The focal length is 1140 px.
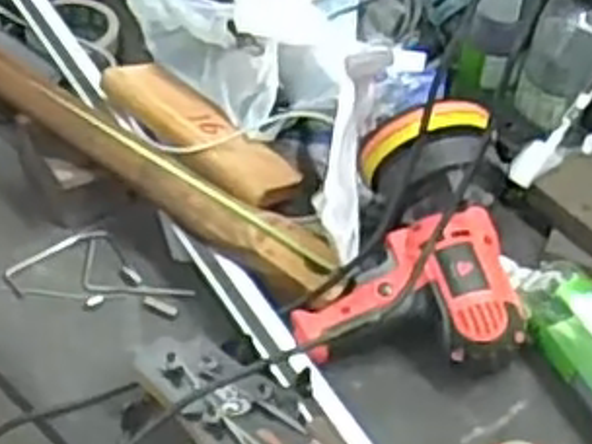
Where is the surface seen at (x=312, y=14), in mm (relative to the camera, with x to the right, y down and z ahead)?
(15, -188, 1031)

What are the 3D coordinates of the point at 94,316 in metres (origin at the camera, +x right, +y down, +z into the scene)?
(-0.165, 0.077, 0.929)

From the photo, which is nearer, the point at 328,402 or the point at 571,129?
the point at 328,402

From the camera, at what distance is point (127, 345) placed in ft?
2.956

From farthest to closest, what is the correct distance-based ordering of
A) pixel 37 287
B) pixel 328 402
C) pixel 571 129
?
pixel 571 129 → pixel 37 287 → pixel 328 402

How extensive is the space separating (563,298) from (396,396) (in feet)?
0.514

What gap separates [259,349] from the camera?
883mm

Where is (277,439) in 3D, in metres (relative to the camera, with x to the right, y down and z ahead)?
(-0.013, 0.149, 0.793)

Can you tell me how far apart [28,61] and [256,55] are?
23.0cm

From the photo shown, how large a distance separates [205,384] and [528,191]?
358mm

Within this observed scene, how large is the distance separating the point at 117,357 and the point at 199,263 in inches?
4.35

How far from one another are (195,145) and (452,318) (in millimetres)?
271

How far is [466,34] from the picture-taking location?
43.41 inches

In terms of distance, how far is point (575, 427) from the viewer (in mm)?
892

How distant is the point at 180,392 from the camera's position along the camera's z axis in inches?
33.04

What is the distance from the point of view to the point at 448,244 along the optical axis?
3.024ft

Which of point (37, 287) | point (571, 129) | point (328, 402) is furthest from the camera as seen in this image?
point (571, 129)

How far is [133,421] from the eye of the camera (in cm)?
85.3

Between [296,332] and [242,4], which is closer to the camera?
[296,332]

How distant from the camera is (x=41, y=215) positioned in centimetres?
102.7

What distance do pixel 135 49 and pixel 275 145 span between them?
20.2 cm

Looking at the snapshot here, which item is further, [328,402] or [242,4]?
[242,4]

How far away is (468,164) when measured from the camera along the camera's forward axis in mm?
921
